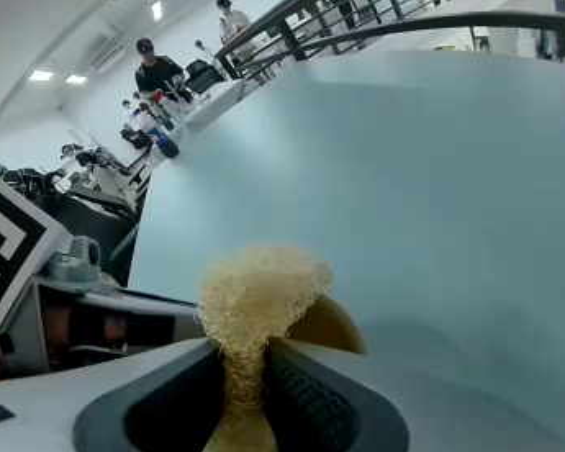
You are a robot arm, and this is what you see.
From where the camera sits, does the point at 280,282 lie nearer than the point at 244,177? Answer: yes
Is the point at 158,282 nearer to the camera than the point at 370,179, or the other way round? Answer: the point at 370,179
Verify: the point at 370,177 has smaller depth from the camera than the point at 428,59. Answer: yes
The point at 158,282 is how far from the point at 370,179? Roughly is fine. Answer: 0.36 m
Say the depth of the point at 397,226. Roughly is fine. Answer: 0.24 m
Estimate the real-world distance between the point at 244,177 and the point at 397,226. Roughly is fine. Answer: 0.31 m
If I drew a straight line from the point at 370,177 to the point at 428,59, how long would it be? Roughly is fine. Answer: 0.37 m
